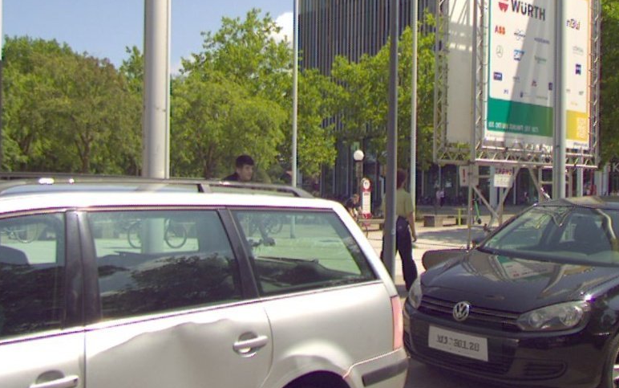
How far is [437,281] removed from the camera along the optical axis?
619 cm

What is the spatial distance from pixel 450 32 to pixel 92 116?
58.1 ft

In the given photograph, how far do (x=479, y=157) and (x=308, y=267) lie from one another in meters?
6.05

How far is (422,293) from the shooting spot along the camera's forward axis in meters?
6.21

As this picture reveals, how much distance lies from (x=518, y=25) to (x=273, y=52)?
38.9 meters

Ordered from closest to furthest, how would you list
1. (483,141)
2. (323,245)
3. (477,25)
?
(483,141) → (477,25) → (323,245)

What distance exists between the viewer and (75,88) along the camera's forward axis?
1131 inches

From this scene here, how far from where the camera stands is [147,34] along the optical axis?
5315 mm

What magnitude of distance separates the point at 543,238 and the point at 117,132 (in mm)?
21030

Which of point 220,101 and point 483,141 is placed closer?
point 483,141

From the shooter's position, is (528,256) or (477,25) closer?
(528,256)

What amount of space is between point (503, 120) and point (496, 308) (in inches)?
239

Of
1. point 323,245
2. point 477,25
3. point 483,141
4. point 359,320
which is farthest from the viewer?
point 323,245

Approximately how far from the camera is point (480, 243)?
7.06 m

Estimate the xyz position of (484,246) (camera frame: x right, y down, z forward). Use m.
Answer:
(1.53, 0.44, 7.09)

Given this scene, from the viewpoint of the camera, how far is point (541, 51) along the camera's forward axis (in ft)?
39.5

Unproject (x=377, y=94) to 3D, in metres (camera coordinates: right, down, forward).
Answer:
(3.33, -4.77, 40.00)

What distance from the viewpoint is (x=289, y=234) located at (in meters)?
29.2

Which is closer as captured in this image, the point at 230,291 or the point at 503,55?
the point at 230,291

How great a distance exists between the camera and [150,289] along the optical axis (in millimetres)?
4023

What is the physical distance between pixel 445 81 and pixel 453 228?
22.7 meters

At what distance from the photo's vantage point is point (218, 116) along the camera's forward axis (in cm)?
3016

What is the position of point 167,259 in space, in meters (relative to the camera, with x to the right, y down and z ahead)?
(-0.72, 0.32, 3.99)
